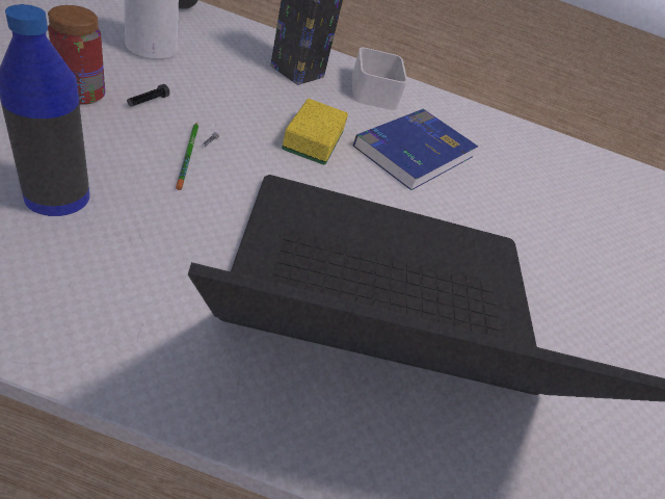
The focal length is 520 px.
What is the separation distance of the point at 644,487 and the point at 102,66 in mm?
803

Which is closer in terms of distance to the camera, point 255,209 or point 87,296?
point 87,296

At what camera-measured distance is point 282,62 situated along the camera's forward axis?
2.929ft

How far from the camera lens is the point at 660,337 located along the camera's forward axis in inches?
26.09

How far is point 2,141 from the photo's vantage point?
0.626m

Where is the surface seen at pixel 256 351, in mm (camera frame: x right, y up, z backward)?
(-74, -100, -508)

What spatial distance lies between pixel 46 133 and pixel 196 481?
827mm

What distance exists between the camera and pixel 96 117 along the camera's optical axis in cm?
70.0

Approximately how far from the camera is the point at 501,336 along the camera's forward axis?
582 mm

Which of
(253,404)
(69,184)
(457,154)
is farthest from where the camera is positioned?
(457,154)

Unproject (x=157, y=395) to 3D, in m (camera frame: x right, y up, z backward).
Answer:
(-0.153, -0.127, -0.454)

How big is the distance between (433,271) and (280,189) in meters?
0.221

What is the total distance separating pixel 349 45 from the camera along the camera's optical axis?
2752 millimetres

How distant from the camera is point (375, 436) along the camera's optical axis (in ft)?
1.560

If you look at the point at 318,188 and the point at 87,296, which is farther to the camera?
the point at 318,188

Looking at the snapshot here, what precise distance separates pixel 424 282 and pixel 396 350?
6.91 inches

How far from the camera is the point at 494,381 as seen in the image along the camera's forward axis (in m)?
0.520
